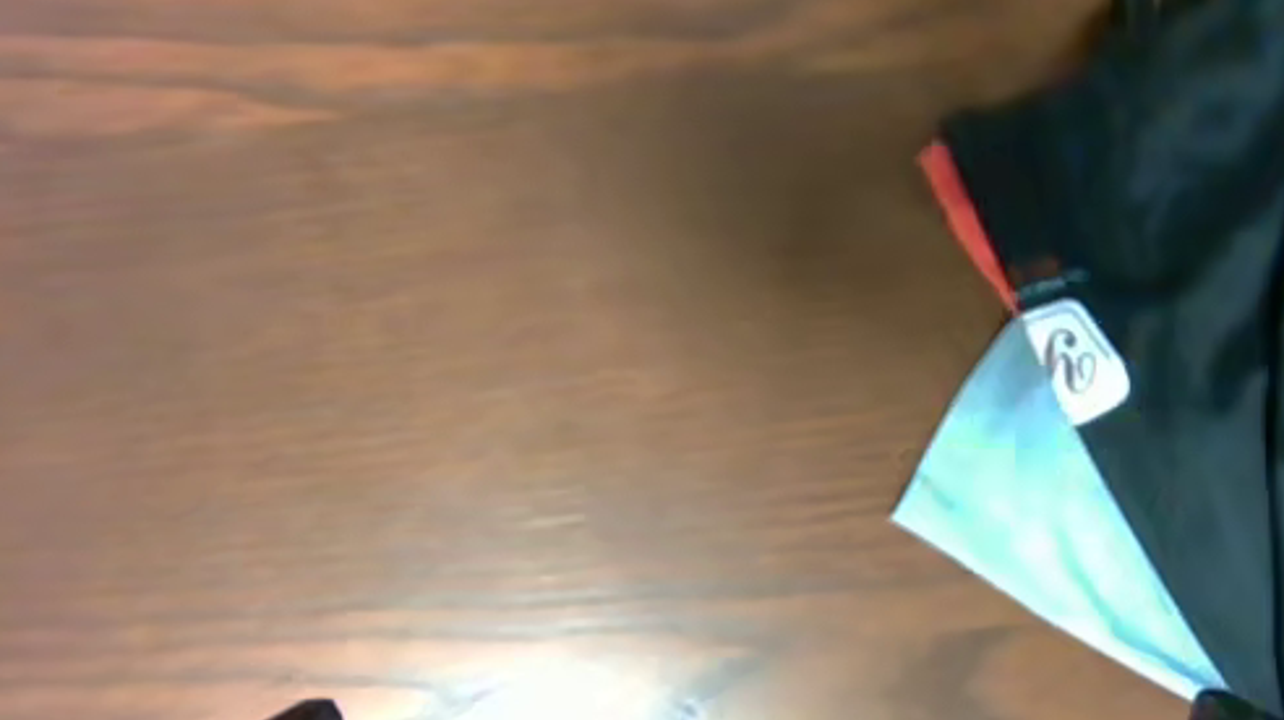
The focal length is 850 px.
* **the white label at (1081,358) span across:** 2.0 centimeters
